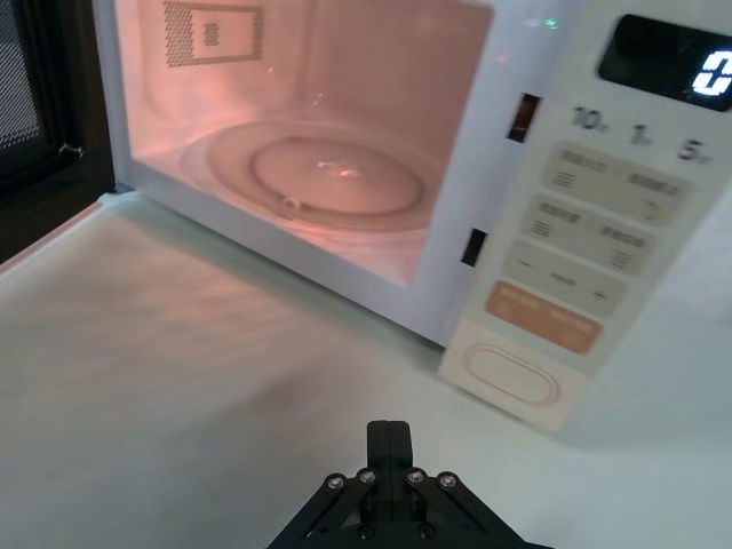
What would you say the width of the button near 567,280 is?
21 millimetres
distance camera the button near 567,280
228 millimetres
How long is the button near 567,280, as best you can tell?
58 millimetres
